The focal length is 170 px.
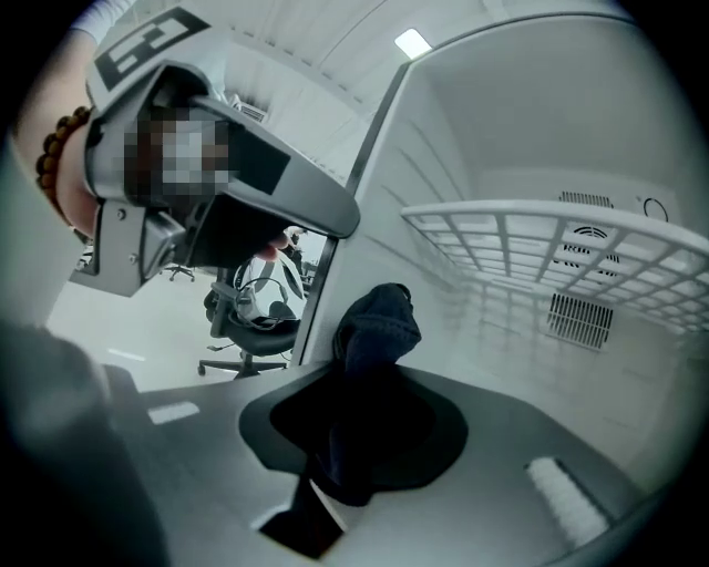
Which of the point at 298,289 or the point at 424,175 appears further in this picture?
the point at 298,289

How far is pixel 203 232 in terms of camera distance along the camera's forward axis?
0.208 feet

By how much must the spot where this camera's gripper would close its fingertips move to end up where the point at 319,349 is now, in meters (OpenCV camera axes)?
(-0.018, -0.006, 0.002)

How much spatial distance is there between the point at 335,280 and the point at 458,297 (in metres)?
0.206

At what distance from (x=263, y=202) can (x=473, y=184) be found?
0.287m

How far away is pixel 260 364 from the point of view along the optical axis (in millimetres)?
1017

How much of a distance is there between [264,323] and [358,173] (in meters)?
0.791

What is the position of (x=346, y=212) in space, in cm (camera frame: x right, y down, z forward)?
(-0.6, -3.8, 8.8)

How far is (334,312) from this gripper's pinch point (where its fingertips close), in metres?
0.033

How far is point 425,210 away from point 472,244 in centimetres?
5.9

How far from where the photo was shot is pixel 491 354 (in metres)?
0.176

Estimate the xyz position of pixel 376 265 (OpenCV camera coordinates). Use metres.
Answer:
(0.014, -0.011, 0.120)

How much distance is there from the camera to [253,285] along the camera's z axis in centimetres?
67.7

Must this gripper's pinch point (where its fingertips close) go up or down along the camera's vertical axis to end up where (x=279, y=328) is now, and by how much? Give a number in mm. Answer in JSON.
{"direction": "down", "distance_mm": 180}

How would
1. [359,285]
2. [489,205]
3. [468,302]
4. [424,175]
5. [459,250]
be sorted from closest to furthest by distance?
[489,205] < [359,285] < [424,175] < [459,250] < [468,302]

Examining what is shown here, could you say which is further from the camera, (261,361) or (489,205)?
(261,361)

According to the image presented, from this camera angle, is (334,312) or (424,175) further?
(424,175)

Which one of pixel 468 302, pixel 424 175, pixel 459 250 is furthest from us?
pixel 468 302

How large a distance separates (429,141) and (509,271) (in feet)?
0.541

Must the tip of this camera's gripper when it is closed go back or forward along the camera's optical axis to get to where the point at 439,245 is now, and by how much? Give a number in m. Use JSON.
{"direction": "forward", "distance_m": 0.056}

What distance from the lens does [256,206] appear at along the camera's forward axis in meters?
0.061

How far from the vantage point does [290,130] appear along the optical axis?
2119 millimetres

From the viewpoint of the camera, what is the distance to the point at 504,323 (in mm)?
174

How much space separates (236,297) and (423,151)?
74.5 centimetres

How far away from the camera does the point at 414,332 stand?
96 mm

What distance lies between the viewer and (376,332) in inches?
3.75

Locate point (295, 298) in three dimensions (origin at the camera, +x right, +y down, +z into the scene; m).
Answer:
(-0.335, 0.095, 0.875)
